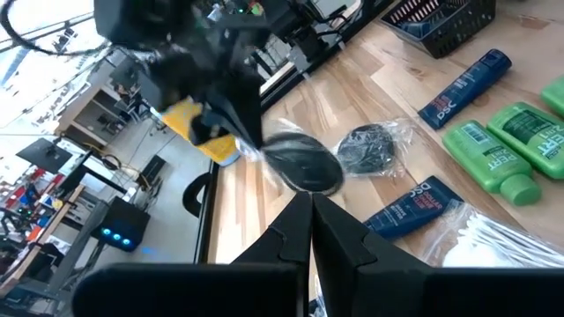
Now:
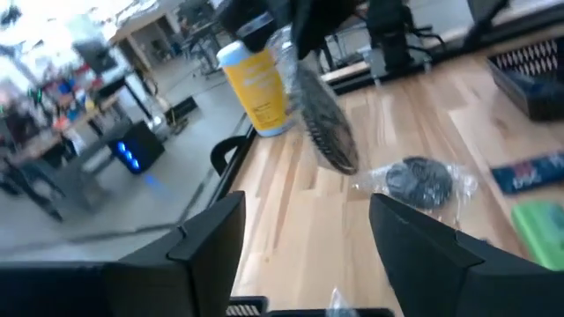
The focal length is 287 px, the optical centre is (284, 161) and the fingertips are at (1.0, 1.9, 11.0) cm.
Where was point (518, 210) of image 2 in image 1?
[446, 138]
